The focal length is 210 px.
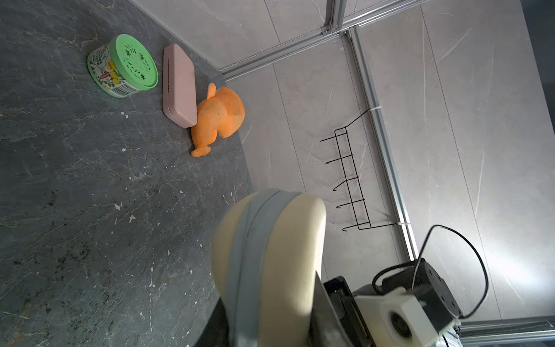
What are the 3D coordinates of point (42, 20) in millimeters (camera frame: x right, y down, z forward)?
(-266, -162, 226)

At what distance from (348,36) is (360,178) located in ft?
1.51

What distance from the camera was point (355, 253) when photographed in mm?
778

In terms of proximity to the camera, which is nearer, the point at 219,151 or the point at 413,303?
the point at 413,303

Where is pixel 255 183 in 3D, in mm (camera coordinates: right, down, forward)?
(-87, 36, 831)

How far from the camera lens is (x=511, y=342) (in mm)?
694

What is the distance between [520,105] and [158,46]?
3.281 ft

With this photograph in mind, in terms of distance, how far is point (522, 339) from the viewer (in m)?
0.69

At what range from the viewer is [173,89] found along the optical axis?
393 millimetres

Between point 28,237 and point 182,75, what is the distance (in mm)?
345

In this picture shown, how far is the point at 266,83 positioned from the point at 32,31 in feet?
2.11

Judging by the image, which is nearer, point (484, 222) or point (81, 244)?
point (81, 244)

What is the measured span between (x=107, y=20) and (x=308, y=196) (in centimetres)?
42.4

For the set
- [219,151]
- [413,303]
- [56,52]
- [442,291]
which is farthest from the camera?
[219,151]

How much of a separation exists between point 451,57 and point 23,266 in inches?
39.36

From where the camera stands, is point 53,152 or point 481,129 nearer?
point 53,152

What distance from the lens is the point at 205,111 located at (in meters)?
0.46

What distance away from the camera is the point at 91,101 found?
0.859 ft

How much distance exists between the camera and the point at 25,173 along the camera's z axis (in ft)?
0.62

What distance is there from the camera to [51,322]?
187 mm

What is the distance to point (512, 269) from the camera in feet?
2.24

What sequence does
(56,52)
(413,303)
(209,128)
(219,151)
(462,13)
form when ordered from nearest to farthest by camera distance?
(413,303) < (56,52) < (209,128) < (219,151) < (462,13)

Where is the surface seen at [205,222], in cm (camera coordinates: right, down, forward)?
(-15.2, 9.5, 44.4)
